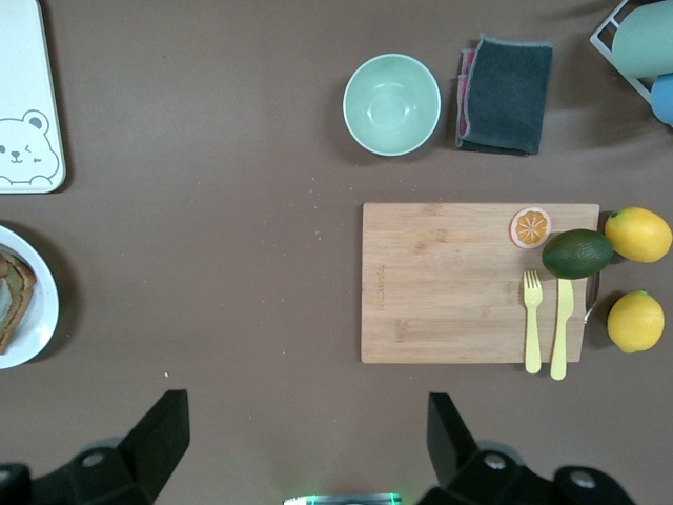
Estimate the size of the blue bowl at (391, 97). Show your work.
Physical size ≈ 11.9 cm
Edges: (391, 54), (391, 155)
Apparent size = 155 − 54 = 101 px
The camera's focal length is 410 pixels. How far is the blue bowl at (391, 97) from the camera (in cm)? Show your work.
Depth = focal length × physical size ÷ apparent size = 410 × 11.9 ÷ 101 = 48.3 cm
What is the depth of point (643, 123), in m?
0.549
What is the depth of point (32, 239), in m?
0.590
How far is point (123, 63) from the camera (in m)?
0.540
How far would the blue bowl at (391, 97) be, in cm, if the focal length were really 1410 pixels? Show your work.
Depth = focal length × physical size ÷ apparent size = 1410 × 11.9 ÷ 101 = 166.1 cm
